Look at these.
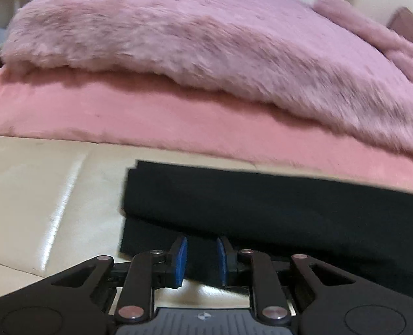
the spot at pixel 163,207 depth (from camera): 20.7 cm
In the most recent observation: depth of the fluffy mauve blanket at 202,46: 26.6 cm
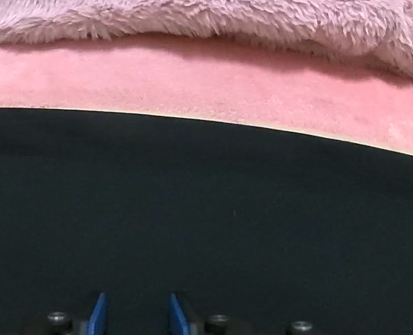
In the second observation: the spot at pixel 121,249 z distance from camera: 16.8 cm
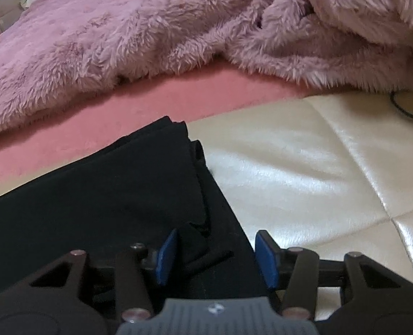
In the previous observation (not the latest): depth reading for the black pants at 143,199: 18.9 cm
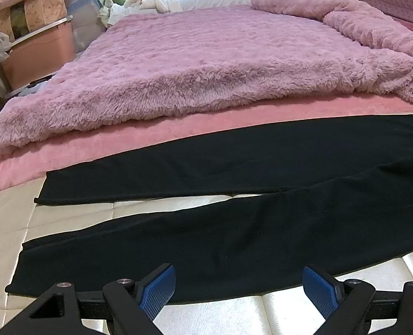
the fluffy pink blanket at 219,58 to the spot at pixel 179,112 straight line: 17.4 cm
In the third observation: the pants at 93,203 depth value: 18.1 cm
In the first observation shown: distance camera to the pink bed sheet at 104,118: 27.4 cm
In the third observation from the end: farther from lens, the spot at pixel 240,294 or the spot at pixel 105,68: the spot at pixel 105,68
